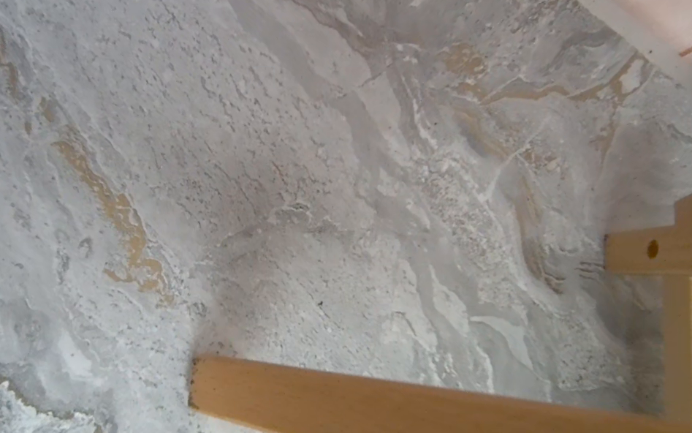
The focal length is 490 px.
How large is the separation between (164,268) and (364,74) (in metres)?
0.122

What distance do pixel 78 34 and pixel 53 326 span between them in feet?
0.350

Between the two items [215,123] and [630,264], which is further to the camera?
[630,264]

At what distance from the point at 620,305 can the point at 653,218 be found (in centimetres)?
5.1

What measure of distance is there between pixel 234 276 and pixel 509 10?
0.192 m

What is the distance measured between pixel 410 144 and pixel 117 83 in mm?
130

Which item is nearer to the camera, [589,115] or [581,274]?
[581,274]

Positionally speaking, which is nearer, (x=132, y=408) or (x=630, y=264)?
(x=132, y=408)

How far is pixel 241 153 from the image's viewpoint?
7.97 inches

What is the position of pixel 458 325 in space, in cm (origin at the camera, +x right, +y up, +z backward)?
(4.8, -4.7, -23.0)

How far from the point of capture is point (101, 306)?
0.548 ft

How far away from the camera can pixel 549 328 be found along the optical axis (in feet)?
0.821

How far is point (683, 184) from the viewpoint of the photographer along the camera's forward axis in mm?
305

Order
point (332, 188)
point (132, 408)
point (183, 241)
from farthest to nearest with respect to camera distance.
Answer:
point (332, 188) → point (183, 241) → point (132, 408)

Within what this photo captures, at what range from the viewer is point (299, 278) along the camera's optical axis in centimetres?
20.2

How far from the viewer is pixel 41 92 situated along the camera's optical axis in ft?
0.569

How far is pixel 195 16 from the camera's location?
0.206 meters

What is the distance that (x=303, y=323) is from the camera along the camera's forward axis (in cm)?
19.9

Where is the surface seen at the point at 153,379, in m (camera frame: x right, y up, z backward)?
(-0.072, -0.057, -0.170)

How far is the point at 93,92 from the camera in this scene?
18.2 centimetres

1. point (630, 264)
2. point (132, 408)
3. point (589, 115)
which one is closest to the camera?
point (132, 408)

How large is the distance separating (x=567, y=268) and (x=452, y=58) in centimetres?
11.0

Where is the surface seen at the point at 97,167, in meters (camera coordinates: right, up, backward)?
(-0.096, 0.017, -0.177)
